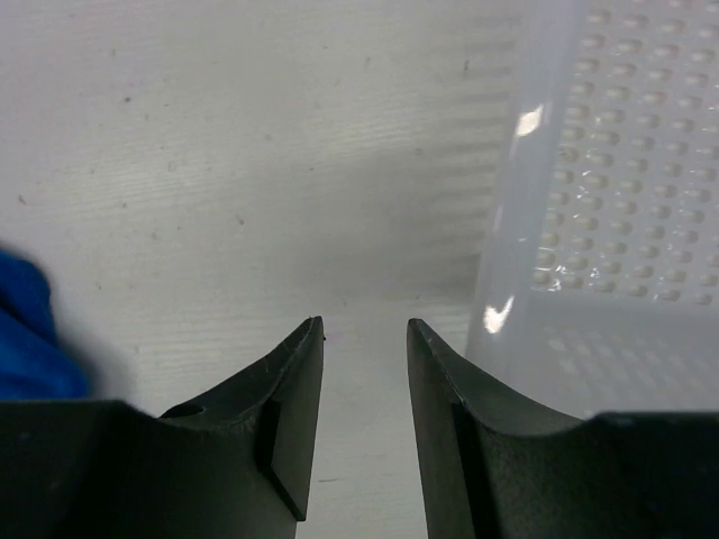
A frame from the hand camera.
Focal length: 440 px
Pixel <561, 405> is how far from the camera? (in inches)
About 9.0 inches
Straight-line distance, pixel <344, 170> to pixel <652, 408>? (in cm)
About 19.9 centimeters
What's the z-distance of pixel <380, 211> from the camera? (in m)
About 0.209 meters
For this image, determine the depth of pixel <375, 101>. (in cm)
About 19.8 centimeters
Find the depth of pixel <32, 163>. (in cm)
About 20.7 centimeters
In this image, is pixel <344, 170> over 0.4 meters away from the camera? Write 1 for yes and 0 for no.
0
